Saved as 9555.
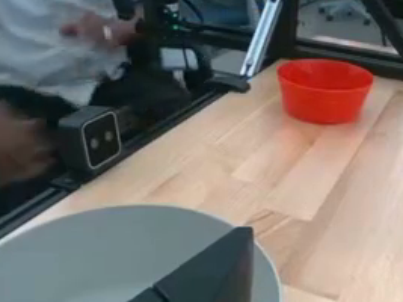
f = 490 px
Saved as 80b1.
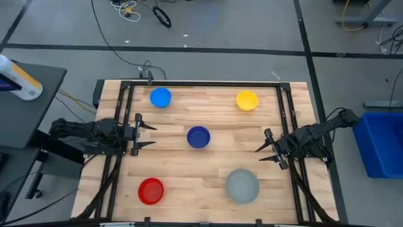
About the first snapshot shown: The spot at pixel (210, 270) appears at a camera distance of 0.08 m.
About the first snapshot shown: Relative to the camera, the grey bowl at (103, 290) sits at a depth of 0.34 m.
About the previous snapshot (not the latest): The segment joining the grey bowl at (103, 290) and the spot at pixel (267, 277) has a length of 0.12 m.
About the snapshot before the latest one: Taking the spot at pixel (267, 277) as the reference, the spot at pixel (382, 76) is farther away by 0.46 m.
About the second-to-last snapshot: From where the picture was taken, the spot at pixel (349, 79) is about 0.62 m away.
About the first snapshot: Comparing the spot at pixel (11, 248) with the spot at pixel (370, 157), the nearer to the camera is the spot at pixel (11, 248).
